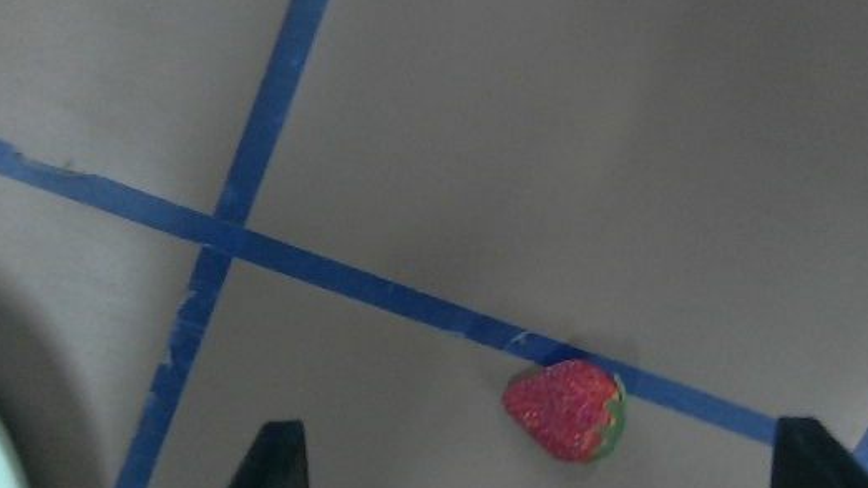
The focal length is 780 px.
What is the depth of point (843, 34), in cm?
23.9
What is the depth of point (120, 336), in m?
0.241
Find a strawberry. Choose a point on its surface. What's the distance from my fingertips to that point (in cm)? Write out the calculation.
Where the fingertips would meet: at (536, 445), depth ≈ 15.9 cm
Strawberry: at (570, 407), depth ≈ 23.7 cm
Forward = object depth − fingertip depth = 23.7 − 15.9 = 7.8 cm
Right of the fingertips ≈ 1.6 cm
Down from the fingertips ≈ 0.7 cm
Straight-line distance = √(forward² + right² + down²) = √(7.8² + 1.6² + 0.7²) = 8.0 cm
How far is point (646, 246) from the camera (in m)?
0.252
